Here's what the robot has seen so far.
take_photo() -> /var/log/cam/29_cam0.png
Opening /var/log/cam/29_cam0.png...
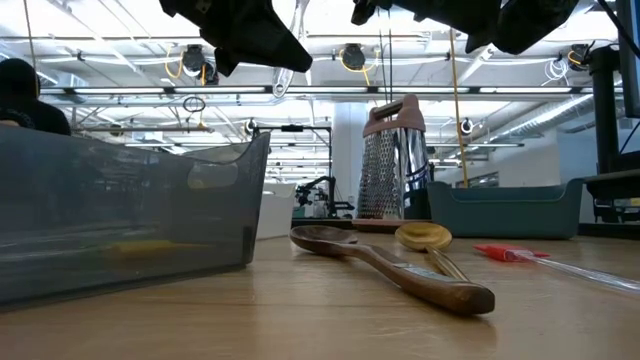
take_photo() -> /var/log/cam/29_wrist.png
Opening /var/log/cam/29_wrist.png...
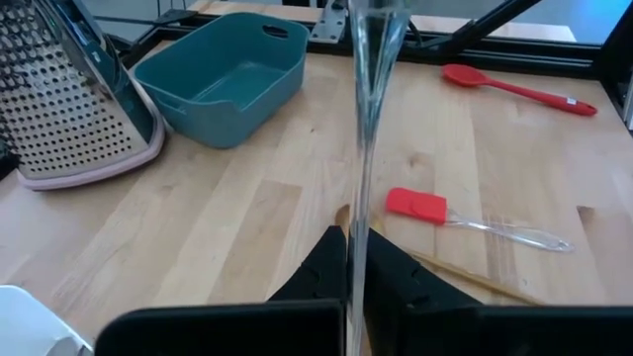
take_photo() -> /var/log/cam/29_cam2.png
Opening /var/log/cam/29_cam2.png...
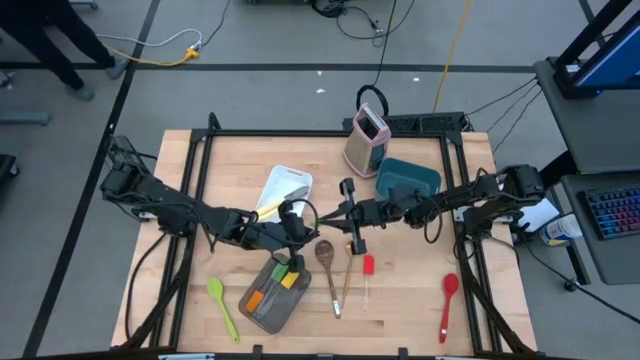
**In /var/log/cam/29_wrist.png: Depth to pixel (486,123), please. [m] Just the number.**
0.418

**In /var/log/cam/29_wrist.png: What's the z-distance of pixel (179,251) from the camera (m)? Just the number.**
0.306

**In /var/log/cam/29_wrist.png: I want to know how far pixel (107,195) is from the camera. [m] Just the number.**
0.355

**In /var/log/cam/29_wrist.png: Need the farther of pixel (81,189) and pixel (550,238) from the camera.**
pixel (81,189)

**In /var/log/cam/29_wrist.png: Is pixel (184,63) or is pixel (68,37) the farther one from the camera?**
pixel (184,63)

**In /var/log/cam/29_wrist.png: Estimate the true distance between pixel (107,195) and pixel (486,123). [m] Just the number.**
0.470

